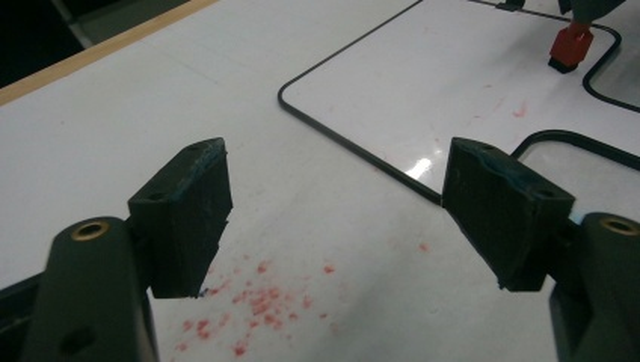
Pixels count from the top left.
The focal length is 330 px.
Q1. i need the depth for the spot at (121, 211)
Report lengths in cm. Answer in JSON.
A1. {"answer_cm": 19.5}

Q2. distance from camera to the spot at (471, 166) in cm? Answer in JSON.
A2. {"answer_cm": 9.4}

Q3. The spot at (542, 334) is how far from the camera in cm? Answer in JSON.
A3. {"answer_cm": 12.5}

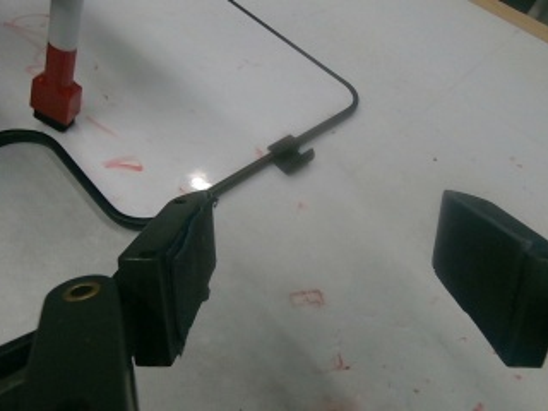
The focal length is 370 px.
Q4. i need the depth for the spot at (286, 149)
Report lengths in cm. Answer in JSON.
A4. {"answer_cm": 19.2}

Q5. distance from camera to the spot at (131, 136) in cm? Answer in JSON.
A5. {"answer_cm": 18.6}

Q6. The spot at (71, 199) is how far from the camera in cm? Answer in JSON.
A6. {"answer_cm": 16.4}

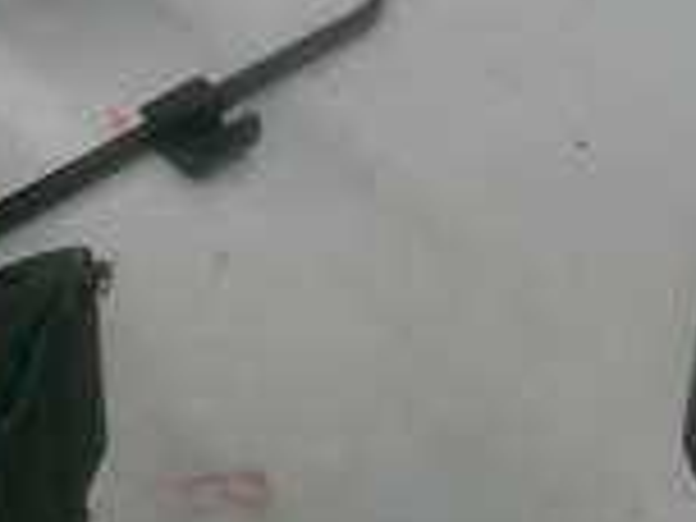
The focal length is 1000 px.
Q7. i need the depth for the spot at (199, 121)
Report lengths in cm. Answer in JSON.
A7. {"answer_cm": 19.9}

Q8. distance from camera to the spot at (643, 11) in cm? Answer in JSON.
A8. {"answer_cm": 26.6}

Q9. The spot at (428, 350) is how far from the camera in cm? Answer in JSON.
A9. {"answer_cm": 18.3}

